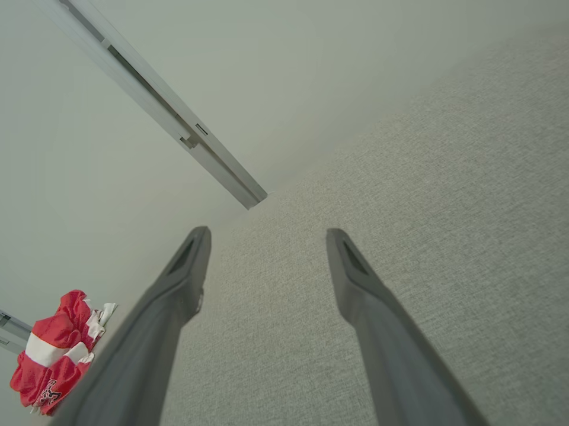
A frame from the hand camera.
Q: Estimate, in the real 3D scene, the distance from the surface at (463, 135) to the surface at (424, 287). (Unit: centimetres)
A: 16.4 cm.
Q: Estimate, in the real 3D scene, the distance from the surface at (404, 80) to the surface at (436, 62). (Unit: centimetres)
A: 7.5 cm.
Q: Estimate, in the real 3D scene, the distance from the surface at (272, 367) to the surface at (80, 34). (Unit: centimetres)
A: 74.3 cm.
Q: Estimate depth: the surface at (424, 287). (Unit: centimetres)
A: 20.8 cm.
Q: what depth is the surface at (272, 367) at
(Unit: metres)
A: 0.237 m.
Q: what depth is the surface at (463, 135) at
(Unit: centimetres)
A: 28.6 cm.
